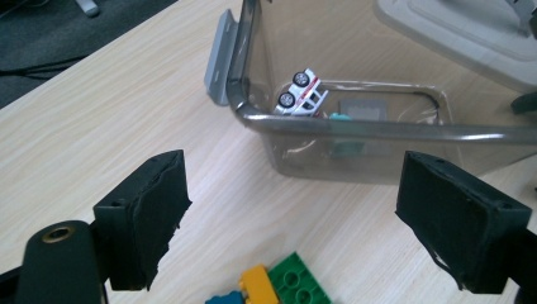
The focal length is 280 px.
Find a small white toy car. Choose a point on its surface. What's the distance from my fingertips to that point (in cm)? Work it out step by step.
Where the fingertips would meet: at (291, 170), depth ≈ 11.4 cm
Small white toy car: at (300, 100), depth ≈ 27.4 cm
Forward = object depth − fingertip depth = 27.4 − 11.4 = 16.0 cm
Right of the fingertips ≈ 2.3 cm
Down from the fingertips ≈ -5.9 cm
Total distance = √(forward² + right² + down²) = √(16.0² + 2.3² + (-5.9)²) = 17.2 cm
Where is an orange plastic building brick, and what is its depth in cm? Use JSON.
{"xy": [253, 283], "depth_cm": 21.3}
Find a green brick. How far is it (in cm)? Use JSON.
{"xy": [299, 290], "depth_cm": 21.7}
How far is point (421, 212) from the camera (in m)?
0.085
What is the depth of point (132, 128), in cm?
32.2
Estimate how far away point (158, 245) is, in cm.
7.6
